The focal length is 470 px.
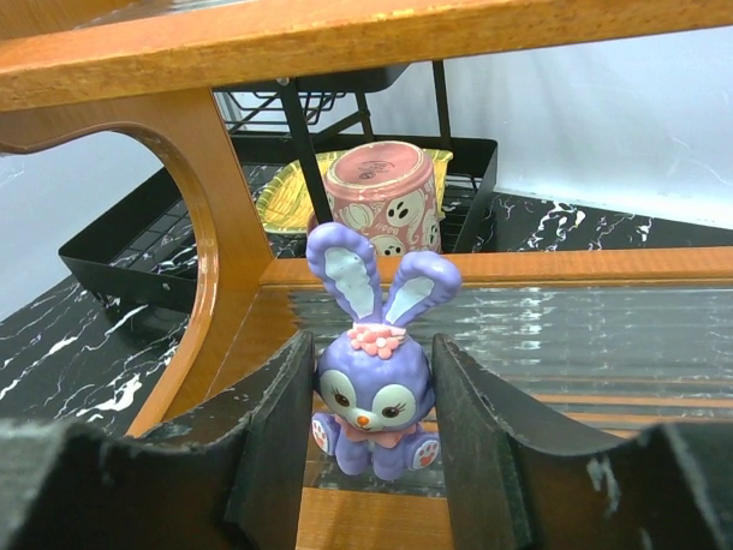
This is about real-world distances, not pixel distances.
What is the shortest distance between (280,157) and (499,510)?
24.70 inches

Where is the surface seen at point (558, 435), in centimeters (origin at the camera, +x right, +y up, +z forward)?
(2.9, -2.4, 7.0)

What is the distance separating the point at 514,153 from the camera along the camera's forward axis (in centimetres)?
54.8

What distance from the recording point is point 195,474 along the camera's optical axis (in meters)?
0.054

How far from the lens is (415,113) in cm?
57.7

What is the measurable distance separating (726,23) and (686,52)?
43.1cm

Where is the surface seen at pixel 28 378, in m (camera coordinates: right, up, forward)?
(-0.326, -0.100, 0.455)

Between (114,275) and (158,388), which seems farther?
(114,275)

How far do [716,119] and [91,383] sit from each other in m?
0.626

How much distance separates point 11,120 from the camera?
116 mm

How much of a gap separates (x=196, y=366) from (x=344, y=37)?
14.9 centimetres

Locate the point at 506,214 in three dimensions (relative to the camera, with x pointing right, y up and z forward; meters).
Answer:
(0.157, 0.068, 0.525)

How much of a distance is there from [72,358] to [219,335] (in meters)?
0.348

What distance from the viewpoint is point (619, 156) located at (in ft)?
1.609

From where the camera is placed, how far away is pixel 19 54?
102 millimetres

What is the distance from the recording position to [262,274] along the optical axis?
0.248 metres

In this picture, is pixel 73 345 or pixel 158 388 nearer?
pixel 158 388

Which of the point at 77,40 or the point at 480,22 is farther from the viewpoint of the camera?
the point at 77,40

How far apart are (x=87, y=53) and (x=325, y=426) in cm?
11.9

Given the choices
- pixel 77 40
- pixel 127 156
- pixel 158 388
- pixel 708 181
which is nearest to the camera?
pixel 77 40

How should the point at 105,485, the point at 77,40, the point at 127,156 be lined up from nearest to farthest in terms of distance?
the point at 105,485
the point at 77,40
the point at 127,156

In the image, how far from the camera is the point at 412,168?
346 millimetres

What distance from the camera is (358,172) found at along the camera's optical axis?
0.360 metres
